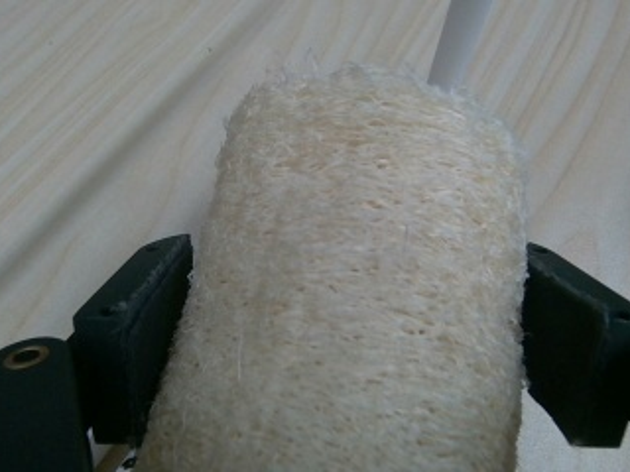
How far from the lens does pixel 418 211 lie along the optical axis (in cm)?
6.5

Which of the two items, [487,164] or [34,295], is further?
[34,295]

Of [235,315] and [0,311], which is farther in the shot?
[0,311]

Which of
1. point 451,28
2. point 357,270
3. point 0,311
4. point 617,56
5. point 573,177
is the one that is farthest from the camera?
point 617,56

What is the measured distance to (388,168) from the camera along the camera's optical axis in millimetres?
66

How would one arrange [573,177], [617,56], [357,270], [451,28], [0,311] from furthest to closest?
[617,56] > [573,177] > [0,311] > [451,28] > [357,270]

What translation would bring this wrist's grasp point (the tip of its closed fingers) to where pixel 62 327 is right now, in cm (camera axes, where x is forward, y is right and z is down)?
(1.0, -8.1, 2.1)

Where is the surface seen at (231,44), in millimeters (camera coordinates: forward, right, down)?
(172, -34, -78)

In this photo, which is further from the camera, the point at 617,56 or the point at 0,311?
the point at 617,56

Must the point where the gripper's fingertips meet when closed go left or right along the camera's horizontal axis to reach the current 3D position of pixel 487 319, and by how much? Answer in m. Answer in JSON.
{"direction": "right", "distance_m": 0.019}

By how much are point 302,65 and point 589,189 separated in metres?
0.111

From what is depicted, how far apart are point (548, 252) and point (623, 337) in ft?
0.082

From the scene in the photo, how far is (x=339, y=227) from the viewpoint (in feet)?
0.208

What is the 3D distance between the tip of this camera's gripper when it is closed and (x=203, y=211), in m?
0.053

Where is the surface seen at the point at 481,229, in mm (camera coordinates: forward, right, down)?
(68, 26, -1)

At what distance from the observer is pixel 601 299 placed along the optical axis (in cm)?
7.0

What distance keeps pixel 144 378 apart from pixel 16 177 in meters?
0.117

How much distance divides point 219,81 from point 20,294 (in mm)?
101

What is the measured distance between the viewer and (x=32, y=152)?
0.149 metres

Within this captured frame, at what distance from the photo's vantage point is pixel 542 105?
0.522ft

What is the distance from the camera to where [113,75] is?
16.4cm

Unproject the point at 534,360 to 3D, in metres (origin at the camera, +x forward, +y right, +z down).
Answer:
(0.083, 0.042, 0.024)

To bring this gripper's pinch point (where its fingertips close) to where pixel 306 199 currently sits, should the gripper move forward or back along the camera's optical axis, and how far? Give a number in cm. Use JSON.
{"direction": "back", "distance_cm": 4.7}

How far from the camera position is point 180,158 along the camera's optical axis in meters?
0.148

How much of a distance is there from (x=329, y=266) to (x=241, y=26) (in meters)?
0.151

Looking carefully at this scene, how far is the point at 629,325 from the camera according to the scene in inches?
2.60

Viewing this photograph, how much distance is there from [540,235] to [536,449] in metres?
0.063
